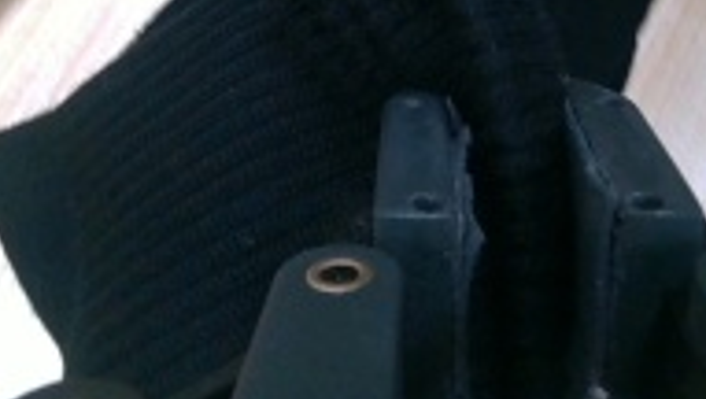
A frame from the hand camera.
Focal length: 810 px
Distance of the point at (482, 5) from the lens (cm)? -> 9.7 centimetres
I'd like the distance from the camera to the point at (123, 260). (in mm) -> 115 millimetres
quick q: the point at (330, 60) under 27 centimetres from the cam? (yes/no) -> Yes
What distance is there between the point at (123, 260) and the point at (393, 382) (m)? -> 0.064 metres
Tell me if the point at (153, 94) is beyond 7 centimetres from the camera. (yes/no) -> Yes
